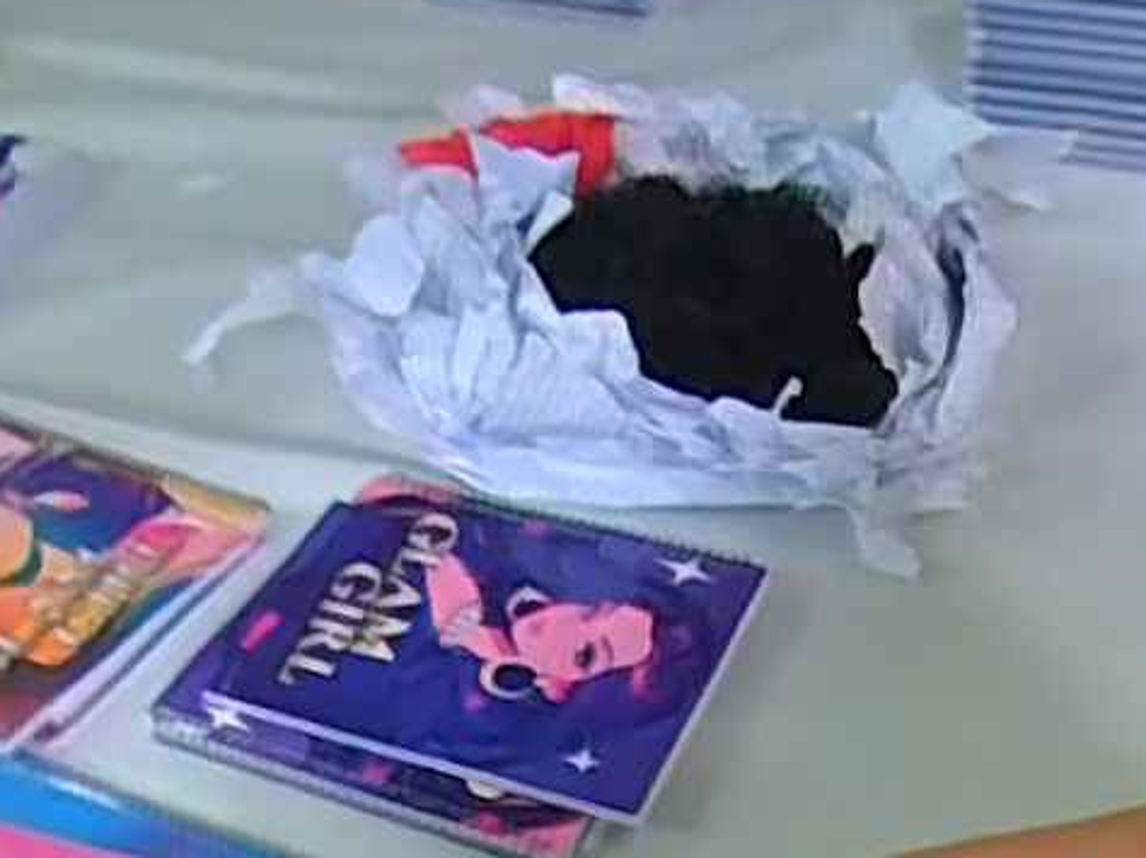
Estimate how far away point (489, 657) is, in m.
0.682
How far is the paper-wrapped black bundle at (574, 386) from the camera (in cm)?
80.4
